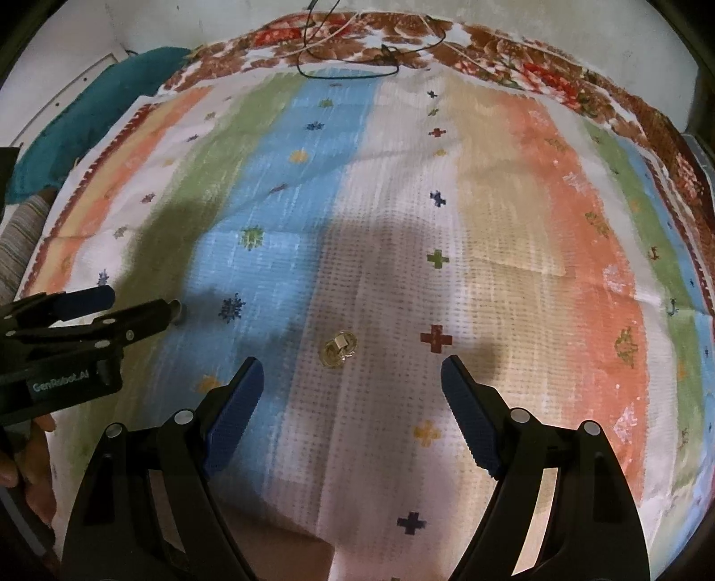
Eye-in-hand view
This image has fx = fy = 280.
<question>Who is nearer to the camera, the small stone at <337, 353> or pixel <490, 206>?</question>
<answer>The small stone at <337, 353>.</answer>
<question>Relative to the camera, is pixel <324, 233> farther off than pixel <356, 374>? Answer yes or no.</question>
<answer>Yes.</answer>
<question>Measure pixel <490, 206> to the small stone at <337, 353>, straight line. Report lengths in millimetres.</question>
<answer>Roughly 174 mm.</answer>
